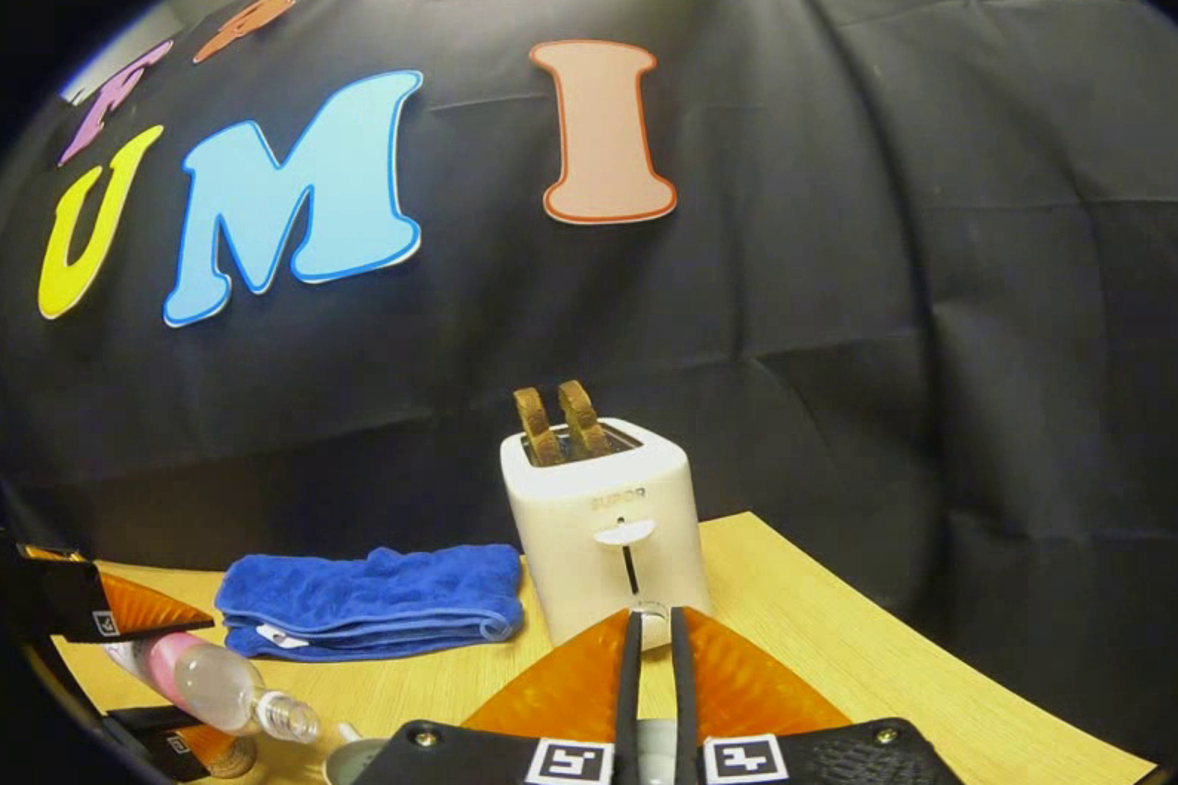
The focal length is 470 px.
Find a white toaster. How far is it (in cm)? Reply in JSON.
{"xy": [598, 506], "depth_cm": 28.5}
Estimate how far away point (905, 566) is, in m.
0.501
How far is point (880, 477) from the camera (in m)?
0.522
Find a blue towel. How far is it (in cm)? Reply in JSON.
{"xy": [393, 603], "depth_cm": 35.5}
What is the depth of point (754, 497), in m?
0.598
